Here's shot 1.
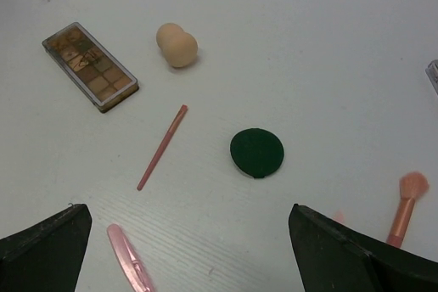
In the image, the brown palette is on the left.
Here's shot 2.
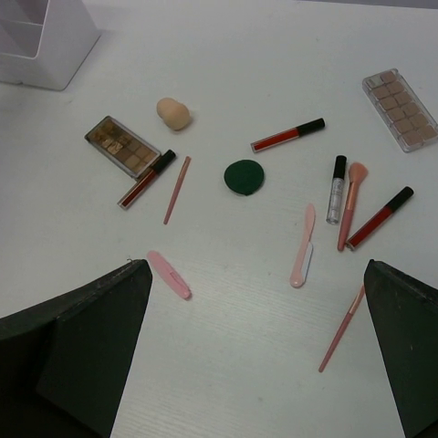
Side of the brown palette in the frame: left.
